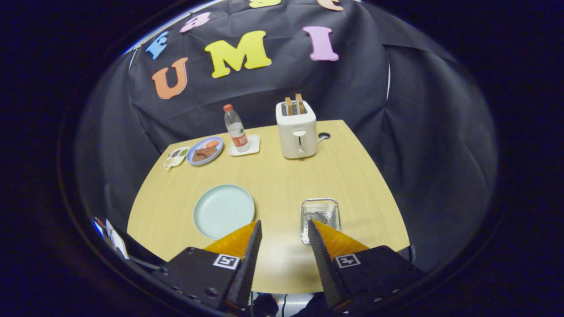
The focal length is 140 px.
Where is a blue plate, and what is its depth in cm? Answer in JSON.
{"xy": [200, 144], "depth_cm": 64.2}
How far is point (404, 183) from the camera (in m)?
0.658
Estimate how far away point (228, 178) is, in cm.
47.9
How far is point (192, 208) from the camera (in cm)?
37.5
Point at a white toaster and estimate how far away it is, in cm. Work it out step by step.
Location: (296, 126)
Endpoints: (279, 131), (316, 126)
Span in pixels = √((316 - 279)² + (131 - 126)²) = 37 px
Real span ≈ 11.8 cm
Distance from the camera = focal length · real span / span in pixels = 140 · 11.8 / 37 = 44.6 cm
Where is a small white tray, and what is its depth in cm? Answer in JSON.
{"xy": [253, 139], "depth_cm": 64.4}
